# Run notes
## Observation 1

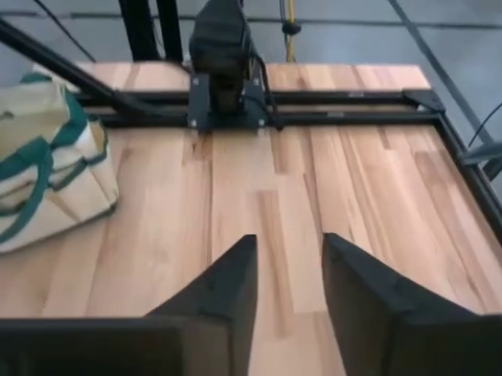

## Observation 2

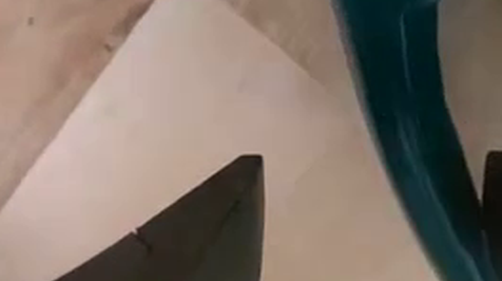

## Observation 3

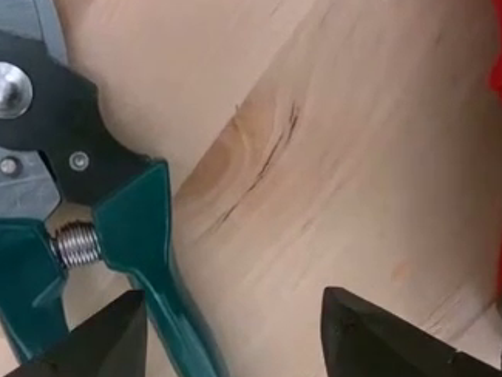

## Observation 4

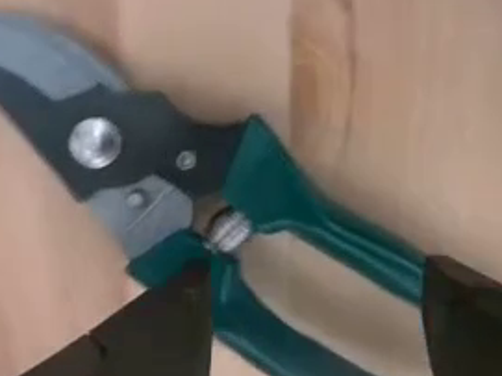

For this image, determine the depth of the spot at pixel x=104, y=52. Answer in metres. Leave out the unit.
0.148

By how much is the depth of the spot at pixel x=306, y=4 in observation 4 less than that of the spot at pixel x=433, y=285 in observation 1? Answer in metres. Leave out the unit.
0.270

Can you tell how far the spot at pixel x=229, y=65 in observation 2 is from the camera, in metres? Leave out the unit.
0.123

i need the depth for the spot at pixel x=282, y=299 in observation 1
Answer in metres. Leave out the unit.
0.391

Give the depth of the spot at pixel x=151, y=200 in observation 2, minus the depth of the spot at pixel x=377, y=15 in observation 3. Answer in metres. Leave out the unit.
0.025

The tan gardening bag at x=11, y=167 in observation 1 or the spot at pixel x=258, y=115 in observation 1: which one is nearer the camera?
tan gardening bag at x=11, y=167 in observation 1

